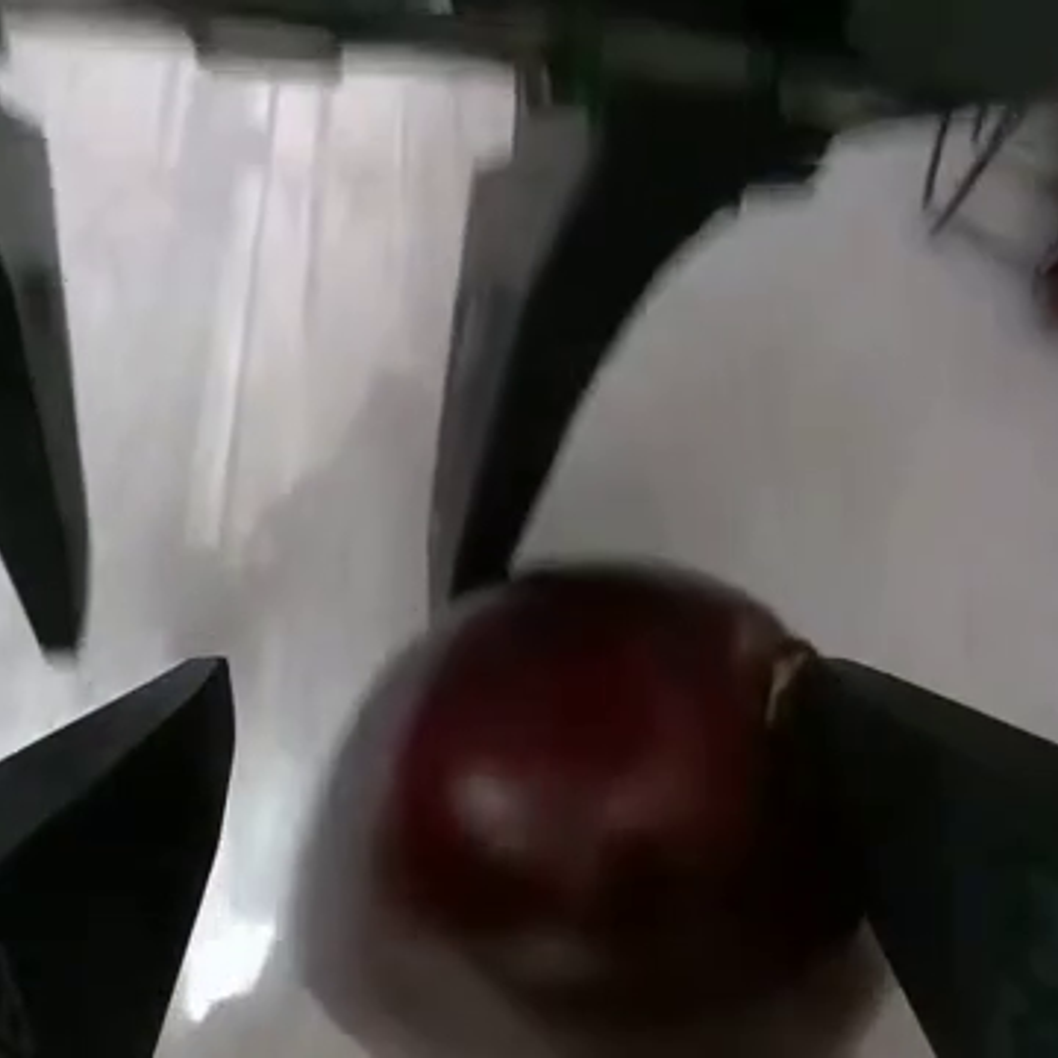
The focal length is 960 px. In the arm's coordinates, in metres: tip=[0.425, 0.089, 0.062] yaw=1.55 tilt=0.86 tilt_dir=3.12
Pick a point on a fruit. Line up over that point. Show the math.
Fruit: at (595, 794)
Where the gripper would land: (514, 703)
Gap right in the picture: about 0.006 m
Gap up in the picture: about -0.014 m
Picture right, in the arm's axes = (cos(yaw), sin(yaw)) = (cos(1.55), sin(1.55)) = (0.021, 1.000)
Picture up, in the arm's axes = (-sin(yaw), cos(yaw)) = (-1.000, 0.021)
Move = gap right * picture right + gap up * picture up = 0.006 * (0.021, 1.000) + (-0.014) * (-1.000, 0.021) = (0.014, 0.006) m
Target = tip + move = (0.425, 0.089) + (0.014, 0.006) = (0.439, 0.095) m
Length of the move = sqrt(0.014^2 + 0.006^2) = 0.015 m
Lined up already (within 0.02 m)? 0.015 < 0.02, so yes
